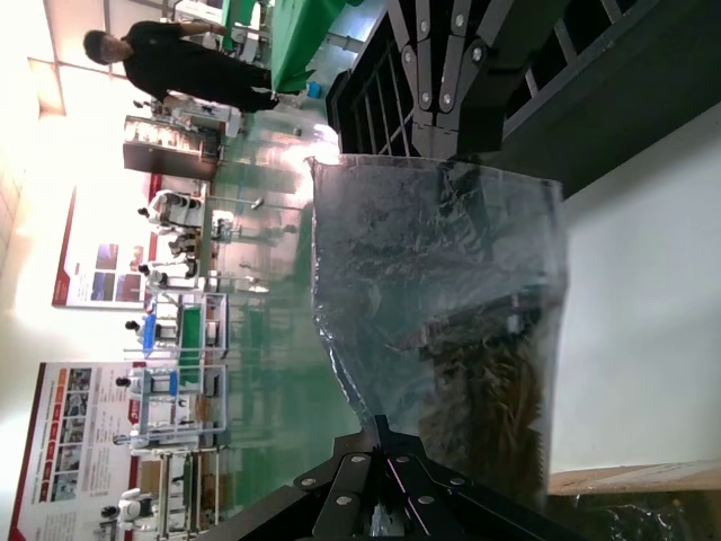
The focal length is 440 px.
For the log: distance between the card at column 496, row 384 and the bag at column 452, row 337 (centimeters)? A rough figure will do. Leave out the unit.

3

For the log: distance between the surface at column 294, row 263 and the surface at column 109, row 370 (centimeters)? A rough figure will do. Leave out the unit.

404

For the log: distance between the surface at column 116, row 206 and the surface at column 343, row 237 (centimeters)? A rough figure will do. Leave out the unit.

769

For the log: distance between the surface at column 76, row 194 and the surface at column 385, row 83 (centimeters)? A rough figure will do. Leave out the unit.

749

Can you tell if the surface at column 116, row 206 is more than 440 cm away from the camera?

Yep

Need depth of the card at column 496, row 384 from the camera. Give it in centimeters. A rough figure will do. Leave out the unit.

19

